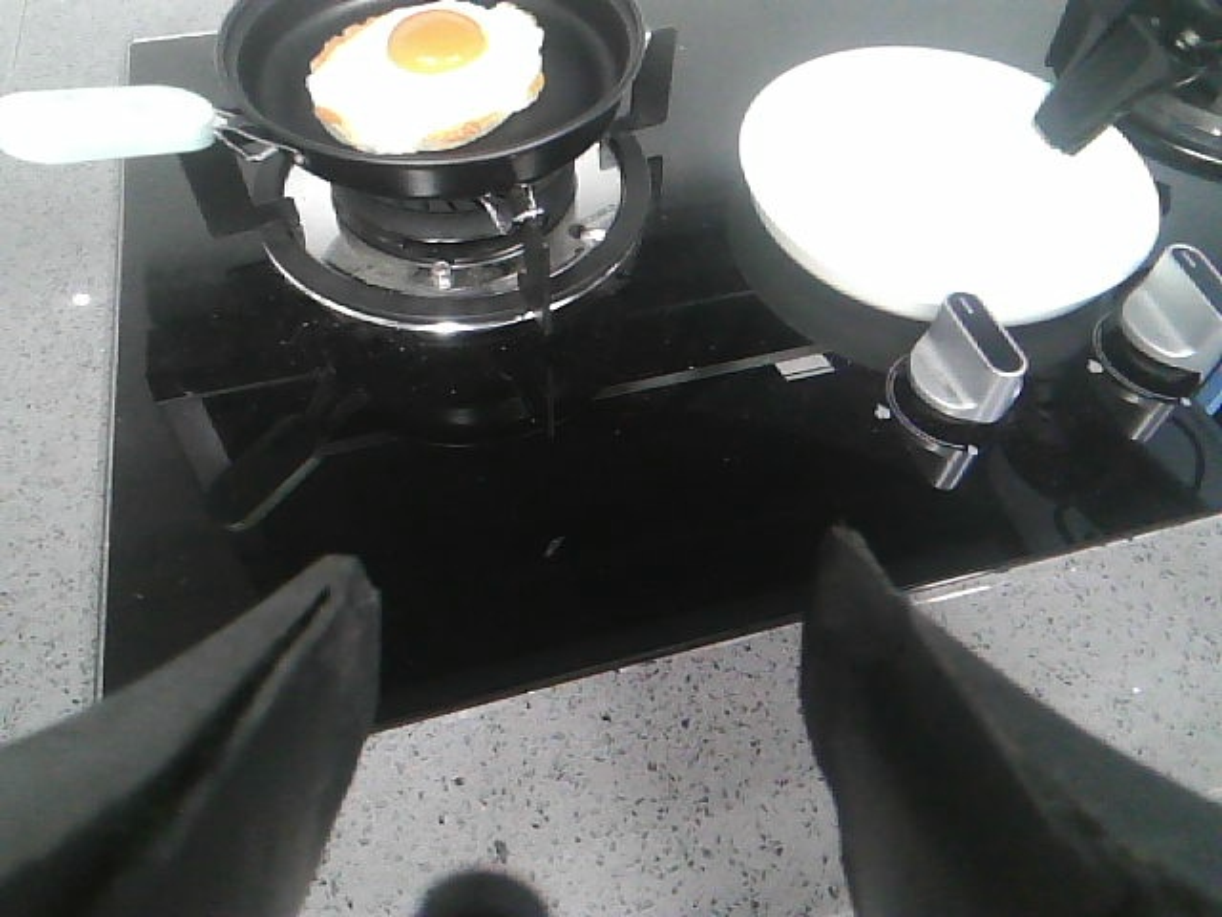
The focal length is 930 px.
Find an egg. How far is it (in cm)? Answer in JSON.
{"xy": [422, 77], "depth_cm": 37.1}
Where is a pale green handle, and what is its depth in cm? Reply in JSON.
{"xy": [117, 123], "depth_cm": 29.0}
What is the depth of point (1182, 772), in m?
0.283
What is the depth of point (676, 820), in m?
0.272
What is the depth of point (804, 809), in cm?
27.5
